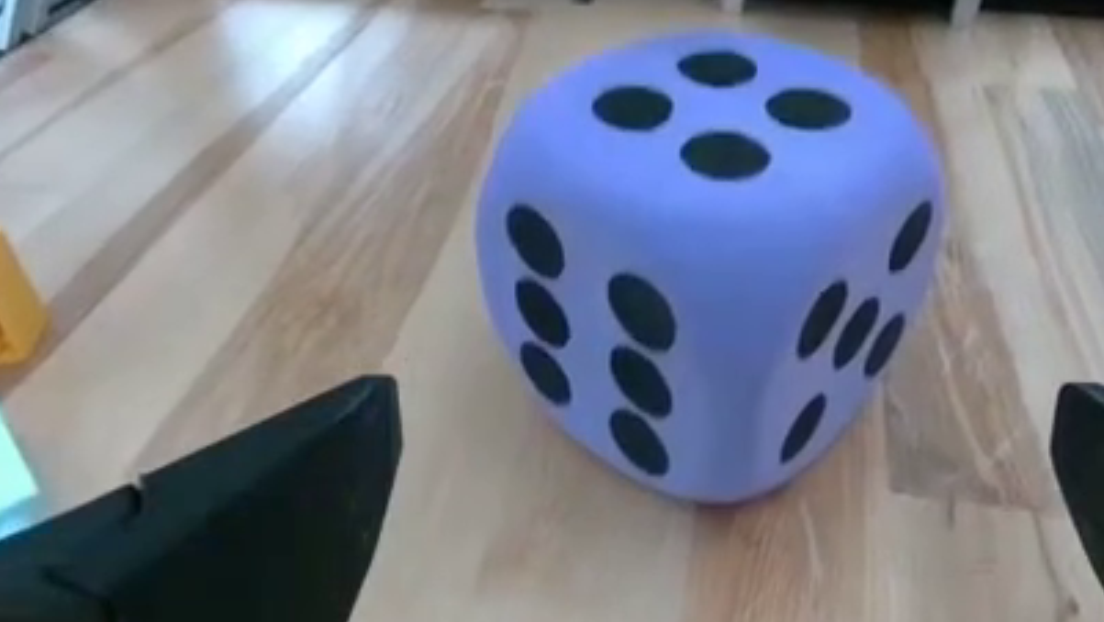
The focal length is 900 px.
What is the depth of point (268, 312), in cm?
25.4
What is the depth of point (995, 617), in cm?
18.1
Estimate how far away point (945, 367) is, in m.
0.238
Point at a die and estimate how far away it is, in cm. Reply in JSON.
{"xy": [711, 205], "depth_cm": 15.5}
